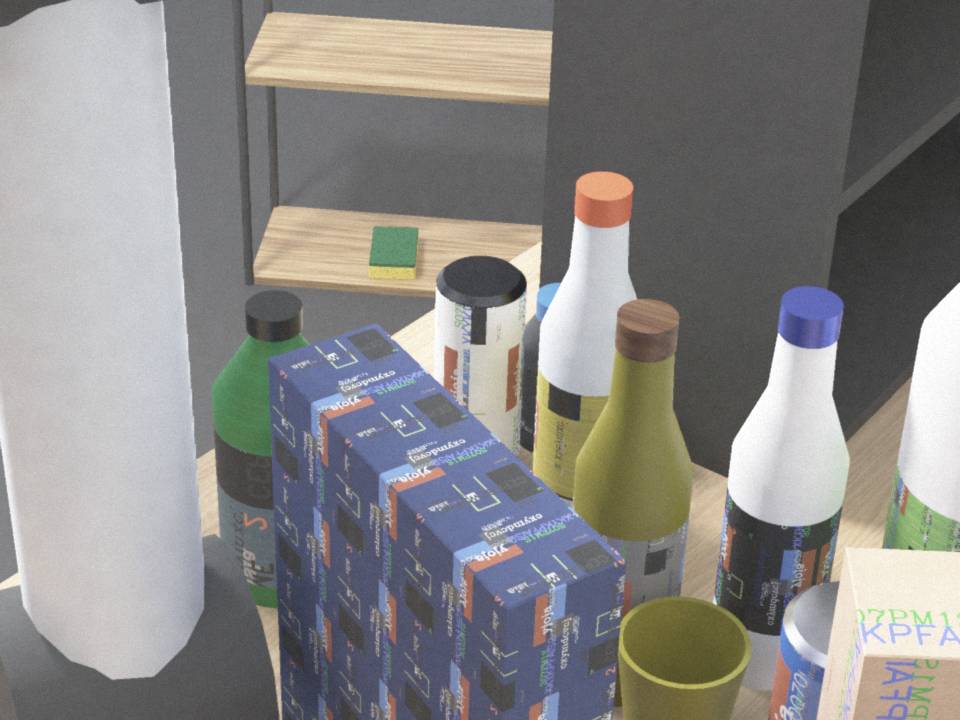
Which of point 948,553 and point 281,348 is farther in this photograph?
point 281,348

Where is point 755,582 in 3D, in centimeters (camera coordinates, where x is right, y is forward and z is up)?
(14.3, 106.8, -11.6)

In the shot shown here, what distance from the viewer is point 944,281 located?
4.678 feet

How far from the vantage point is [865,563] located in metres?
0.884

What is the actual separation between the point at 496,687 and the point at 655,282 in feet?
1.530

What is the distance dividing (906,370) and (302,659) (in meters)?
0.531

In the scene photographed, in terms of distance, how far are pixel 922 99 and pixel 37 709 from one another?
25.50 inches

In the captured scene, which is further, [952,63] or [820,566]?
[952,63]

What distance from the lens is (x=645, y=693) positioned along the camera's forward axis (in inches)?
39.80

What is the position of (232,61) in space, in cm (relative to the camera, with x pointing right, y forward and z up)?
(-37.0, 307.0, 44.7)

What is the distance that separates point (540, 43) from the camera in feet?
8.197

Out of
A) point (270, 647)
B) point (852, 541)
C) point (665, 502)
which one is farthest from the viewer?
point (852, 541)

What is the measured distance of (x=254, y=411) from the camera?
1080 mm

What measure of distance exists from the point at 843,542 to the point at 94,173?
606 mm

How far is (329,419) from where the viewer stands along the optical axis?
86.6cm

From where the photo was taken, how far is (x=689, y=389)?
124.5 cm

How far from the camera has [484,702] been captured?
0.814m
